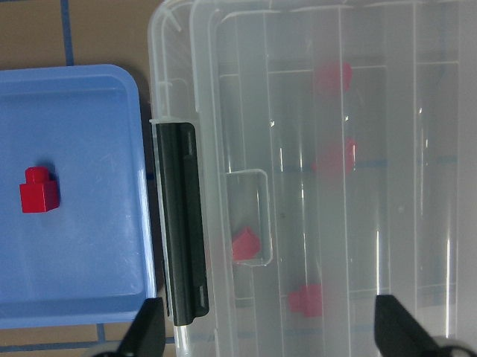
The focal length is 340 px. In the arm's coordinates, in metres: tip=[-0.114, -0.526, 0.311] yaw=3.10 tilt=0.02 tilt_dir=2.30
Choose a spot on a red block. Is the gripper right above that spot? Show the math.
Red block: at (39, 193)
Spot straight below the gripper: (246, 194)
Error right in the picture ≈ -0.262 m
Error up in the picture ≈ 0.008 m
Picture right, in the arm's axes = (cos(yaw), sin(yaw)) = (cos(3.10), sin(3.10)) = (-0.999, 0.042)
Picture up, in the arm's axes = (-sin(yaw), cos(yaw)) = (-0.042, -0.999)
Move = error right × picture right + error up × picture up = -0.262 × (-0.999, 0.042) + 0.008 × (-0.042, -0.999) = (0.261, -0.019) m
New position = tip + move = (-0.114, -0.526) + (0.261, -0.019) = (0.147, -0.545) m
Distance to move = √(0.261² + (-0.019)²) = 0.262 m
Lined up (within 0.02 m)? 0.262 ≥ 0.02, so no
